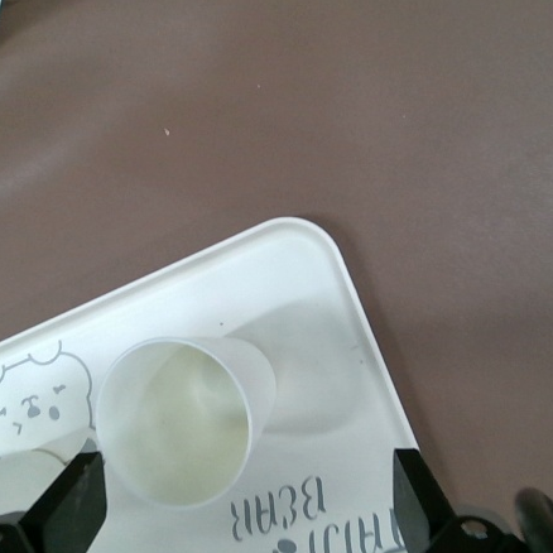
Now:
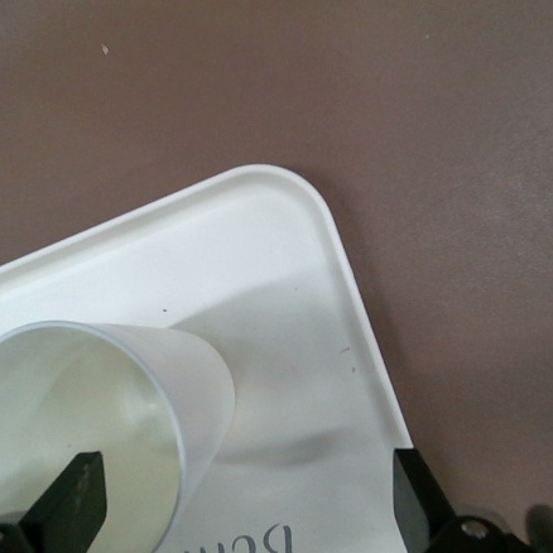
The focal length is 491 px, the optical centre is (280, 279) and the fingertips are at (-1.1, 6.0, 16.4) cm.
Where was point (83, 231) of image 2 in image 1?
[159, 270]
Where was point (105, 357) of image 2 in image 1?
[185, 361]
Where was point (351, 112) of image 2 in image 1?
[351, 175]
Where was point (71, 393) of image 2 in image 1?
[162, 386]
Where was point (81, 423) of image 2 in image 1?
[169, 407]
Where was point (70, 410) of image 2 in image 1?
[161, 399]
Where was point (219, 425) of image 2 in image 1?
[266, 406]
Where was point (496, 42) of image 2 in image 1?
[455, 118]
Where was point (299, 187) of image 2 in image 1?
[316, 232]
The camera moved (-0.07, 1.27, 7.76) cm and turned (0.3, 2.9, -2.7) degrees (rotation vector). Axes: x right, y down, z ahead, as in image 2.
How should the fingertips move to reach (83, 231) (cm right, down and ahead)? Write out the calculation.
In image 1: (159, 270)
Lens distortion: small
Without the rotation = (159, 270) rotated by (-0.3, -2.9, 2.7) degrees = (133, 266)
Disparity in x = 133 − 83 = 50 px
Pixels from centre = 133 − 280 = -147 px
Depth = (focal length × move right − pixels from centre × move ahead) ÷ disparity = (491 × (-0.07) − (-147) × 7.76) ÷ 50 = (-34.37 − (-1140.72)) ÷ 50 = 1106.35 ÷ 50 = 22.1 cm
Right of the camera = (x − centre x) × depth ÷ focal length = (83 − 280) × 22.1 ÷ 491 = -8.9 cm
Down from the camera = (y − centre y) × depth ÷ focal length = (231 − 279) × 22.1 ÷ 491 = -2.2 cm
Offset = (right, down, depth) − fingertips = (-8.9, -2.2, 22.1) − (-1.1, 6.0, 16.4) = (-7.8, -8.2, 5.7) cm
Between the fingers? no
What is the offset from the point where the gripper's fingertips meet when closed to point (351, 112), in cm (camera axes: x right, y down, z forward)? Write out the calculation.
In image 1: (351, 175)
Lens distortion: small
Without the rotation = (351, 175) rotated by (-0.3, -2.9, 2.7) degrees = (330, 181)
Disparity in y = 181 − 112 = 69 px
Pixels from centre = 181 − 279 = -98 px
Depth = (focal length × move down − pixels from centre × move ahead) ÷ disparity = (491 × 1.27 − (-98) × 7.76) ÷ 69 = (623.57 − (-760.48)) ÷ 69 = 1384.05 ÷ 69 = 20.1 cm
Right of the camera = (x − centre x) × depth ÷ focal length = (351 − 280) × 20.1 ÷ 491 = 2.9 cm
Down from the camera = (y − centre y) × depth ÷ focal length = (112 − 279) × 20.1 ÷ 491 = -6.8 cm
Offset = (right, down, depth) − fingertips = (2.9, -6.8, 20.1) − (-1.1, 6.0, 16.4) = (4.0, -12.8, 3.7) cm
Between the fingers? no
